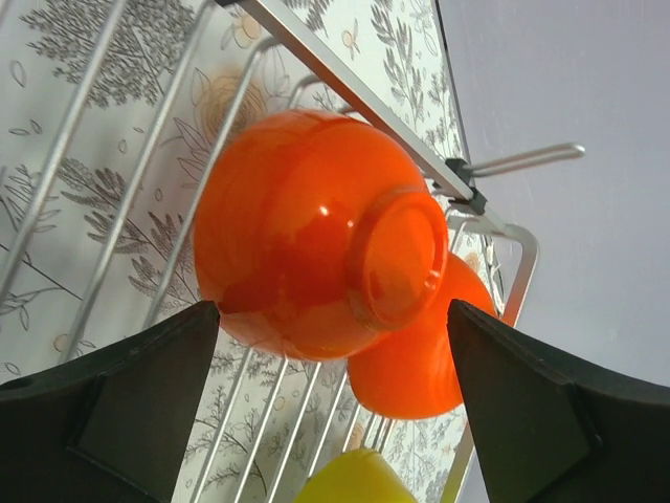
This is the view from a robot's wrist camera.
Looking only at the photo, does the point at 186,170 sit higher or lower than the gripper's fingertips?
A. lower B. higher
B
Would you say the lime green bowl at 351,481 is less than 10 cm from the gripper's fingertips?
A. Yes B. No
B
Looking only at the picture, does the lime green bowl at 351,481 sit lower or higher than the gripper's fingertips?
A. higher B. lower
B
